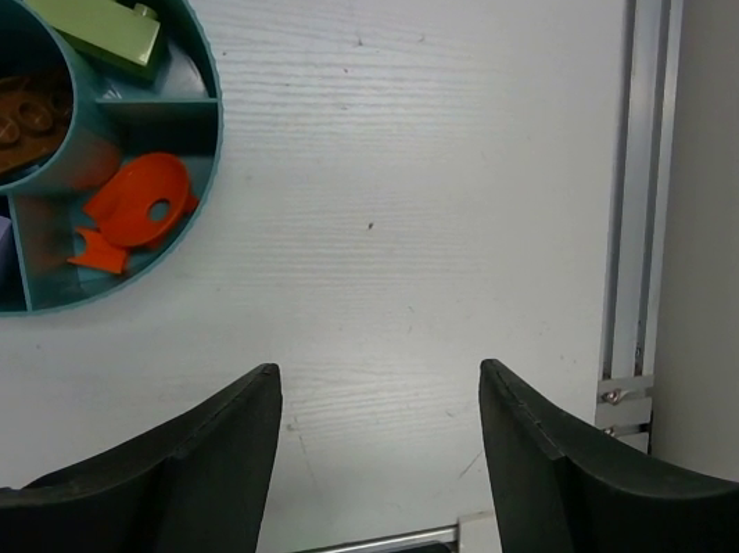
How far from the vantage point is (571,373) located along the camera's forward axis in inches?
14.90

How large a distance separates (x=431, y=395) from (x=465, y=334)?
0.148 ft

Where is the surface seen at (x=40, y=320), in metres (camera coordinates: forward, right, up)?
(0.290, -0.170, -0.023)

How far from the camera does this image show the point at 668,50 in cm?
38.6

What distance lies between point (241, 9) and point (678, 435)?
424 mm

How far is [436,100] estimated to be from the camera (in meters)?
0.33

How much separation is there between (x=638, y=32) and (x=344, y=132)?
0.22 m

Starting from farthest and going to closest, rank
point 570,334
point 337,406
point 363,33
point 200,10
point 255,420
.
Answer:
point 570,334 > point 337,406 > point 363,33 > point 200,10 > point 255,420

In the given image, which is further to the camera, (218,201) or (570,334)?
(570,334)

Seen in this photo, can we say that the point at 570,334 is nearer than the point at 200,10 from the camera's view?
No

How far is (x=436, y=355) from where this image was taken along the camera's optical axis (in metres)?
0.35

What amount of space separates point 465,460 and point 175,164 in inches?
10.15

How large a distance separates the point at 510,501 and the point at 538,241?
27.7cm

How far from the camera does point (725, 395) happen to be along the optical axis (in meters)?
0.38

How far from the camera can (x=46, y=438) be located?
29.7 cm

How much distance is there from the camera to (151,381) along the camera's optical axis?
30.7 cm

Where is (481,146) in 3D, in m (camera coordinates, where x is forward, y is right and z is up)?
(0.341, 0.070, 0.081)

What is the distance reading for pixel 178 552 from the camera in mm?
80

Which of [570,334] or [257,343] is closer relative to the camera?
[257,343]

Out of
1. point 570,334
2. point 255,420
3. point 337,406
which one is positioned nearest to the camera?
point 255,420

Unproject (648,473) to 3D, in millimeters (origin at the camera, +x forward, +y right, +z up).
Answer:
(69, 37, -26)

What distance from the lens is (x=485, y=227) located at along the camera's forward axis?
34.8 centimetres
